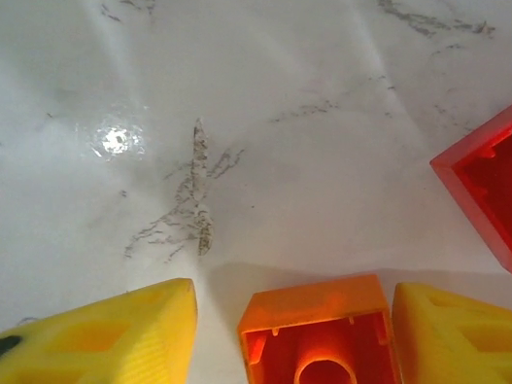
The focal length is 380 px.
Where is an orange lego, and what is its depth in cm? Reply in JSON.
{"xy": [318, 332], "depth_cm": 8.9}
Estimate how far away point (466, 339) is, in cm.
6.4
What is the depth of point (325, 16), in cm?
9.8
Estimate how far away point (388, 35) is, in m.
0.097
